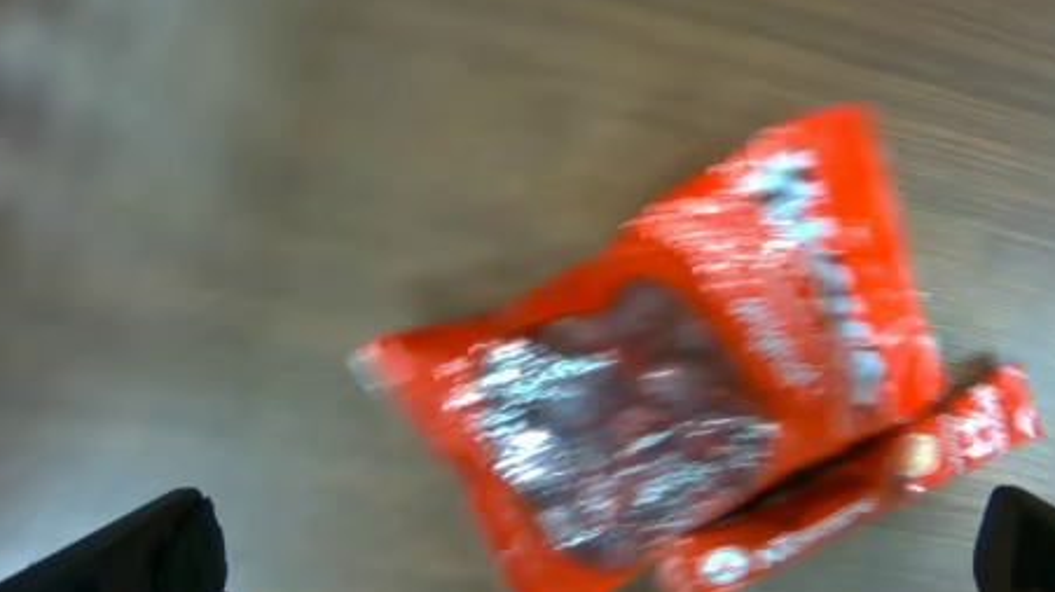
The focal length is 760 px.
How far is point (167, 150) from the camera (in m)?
0.217
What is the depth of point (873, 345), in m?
0.245
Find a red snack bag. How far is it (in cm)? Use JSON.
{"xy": [721, 352], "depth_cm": 22.4}
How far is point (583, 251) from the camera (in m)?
0.247
